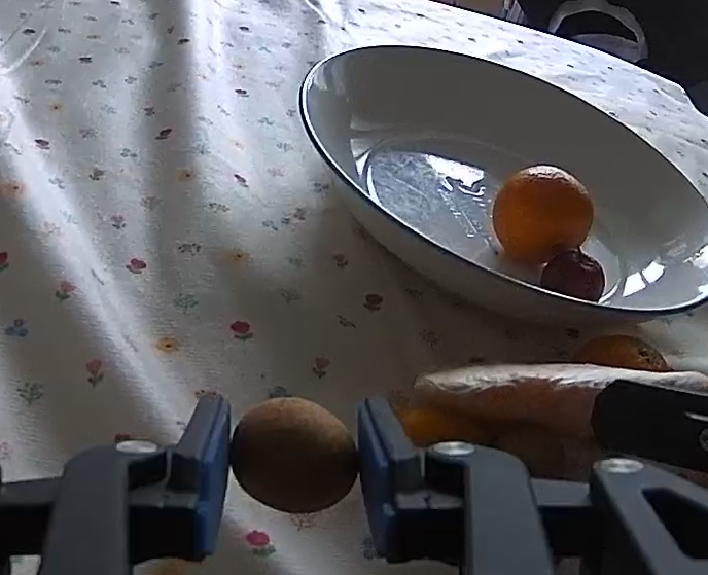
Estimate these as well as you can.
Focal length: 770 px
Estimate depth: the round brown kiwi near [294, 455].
13.1 centimeters
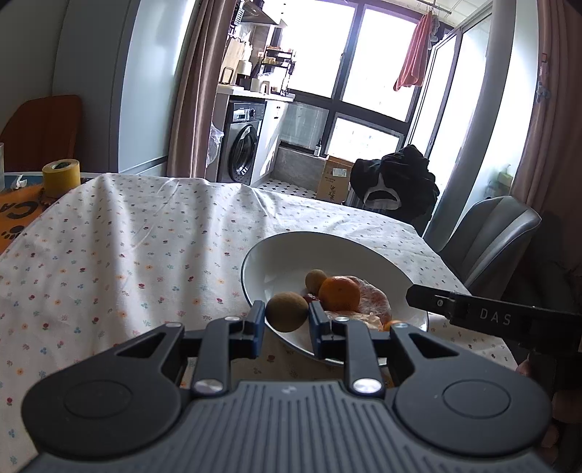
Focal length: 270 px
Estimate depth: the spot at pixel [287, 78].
242.6 centimeters
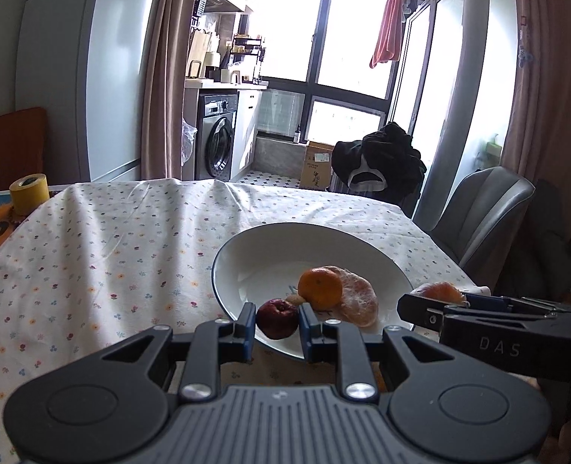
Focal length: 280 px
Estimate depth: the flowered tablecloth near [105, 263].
27.6 centimeters
